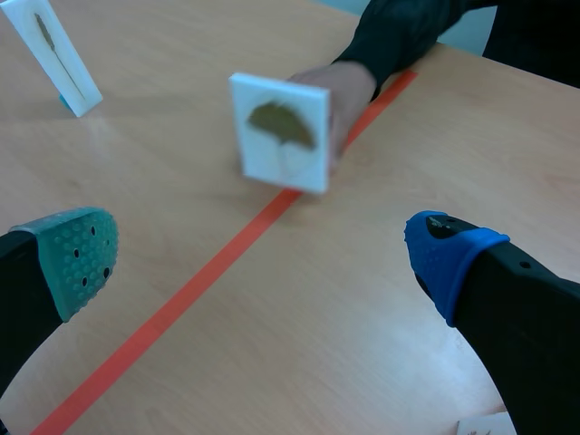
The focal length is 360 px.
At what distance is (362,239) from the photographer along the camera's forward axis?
1.209 ft

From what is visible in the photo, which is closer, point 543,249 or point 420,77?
point 543,249

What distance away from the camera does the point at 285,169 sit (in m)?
0.336

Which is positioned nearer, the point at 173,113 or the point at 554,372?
the point at 554,372

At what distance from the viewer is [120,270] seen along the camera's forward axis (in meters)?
0.353

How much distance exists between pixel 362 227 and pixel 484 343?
0.962 ft

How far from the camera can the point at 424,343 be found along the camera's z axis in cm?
31.0

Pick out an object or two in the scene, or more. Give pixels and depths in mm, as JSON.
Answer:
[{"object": "narrow leaf", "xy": [44, 33], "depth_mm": 399}, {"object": "card", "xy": [282, 131], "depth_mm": 309}]

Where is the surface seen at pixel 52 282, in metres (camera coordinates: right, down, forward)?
(-0.064, 0.018, 0.092)

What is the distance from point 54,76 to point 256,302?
373 millimetres

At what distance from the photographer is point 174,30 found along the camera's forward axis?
0.613 m

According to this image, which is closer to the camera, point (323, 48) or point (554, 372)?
point (554, 372)

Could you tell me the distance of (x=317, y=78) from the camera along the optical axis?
0.359 metres

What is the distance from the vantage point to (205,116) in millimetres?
481

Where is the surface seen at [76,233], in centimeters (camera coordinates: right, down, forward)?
(-6.1, 0.5, 9.8)

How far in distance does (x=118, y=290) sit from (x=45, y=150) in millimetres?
245

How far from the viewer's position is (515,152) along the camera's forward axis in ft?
1.417

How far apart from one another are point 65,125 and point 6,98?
13.0 centimetres
